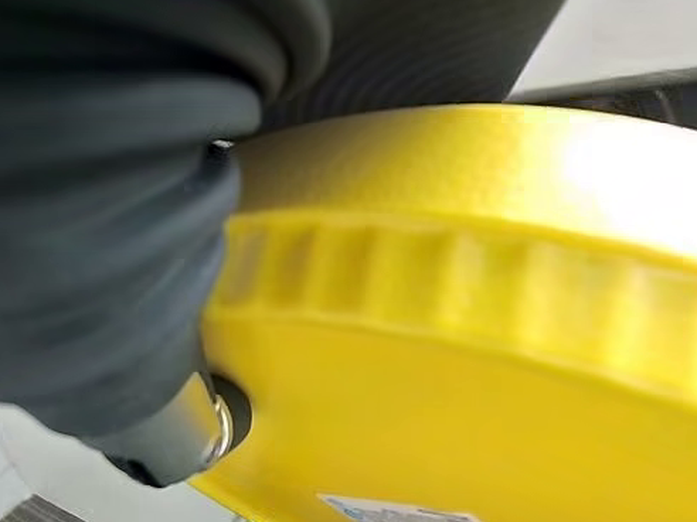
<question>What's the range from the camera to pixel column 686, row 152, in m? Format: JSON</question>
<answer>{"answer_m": 0.09}</answer>
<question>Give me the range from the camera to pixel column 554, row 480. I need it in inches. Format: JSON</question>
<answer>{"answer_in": 5}</answer>
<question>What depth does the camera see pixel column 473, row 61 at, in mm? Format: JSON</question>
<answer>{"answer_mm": 95}</answer>
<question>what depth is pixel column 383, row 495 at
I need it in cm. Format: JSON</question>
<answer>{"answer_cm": 15}</answer>
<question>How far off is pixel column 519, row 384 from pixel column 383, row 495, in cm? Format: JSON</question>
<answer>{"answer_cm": 8}</answer>
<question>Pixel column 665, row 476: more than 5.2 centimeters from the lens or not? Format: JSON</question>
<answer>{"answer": true}</answer>
